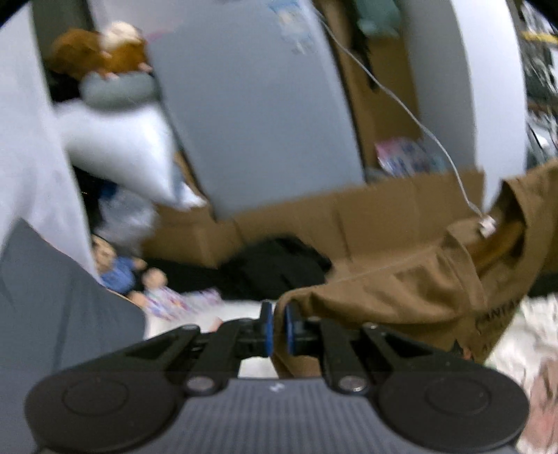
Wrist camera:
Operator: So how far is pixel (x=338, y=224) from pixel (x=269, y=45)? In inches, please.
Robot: About 19.0 in, straight-line.
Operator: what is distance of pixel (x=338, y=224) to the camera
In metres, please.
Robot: Close to 0.676 m.
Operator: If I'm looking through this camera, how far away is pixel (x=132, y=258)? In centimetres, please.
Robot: 75.6 cm.
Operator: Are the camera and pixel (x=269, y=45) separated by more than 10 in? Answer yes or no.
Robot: yes
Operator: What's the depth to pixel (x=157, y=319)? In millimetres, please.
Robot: 656 mm.
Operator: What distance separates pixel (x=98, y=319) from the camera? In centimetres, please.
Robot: Looks like 49.0 cm.
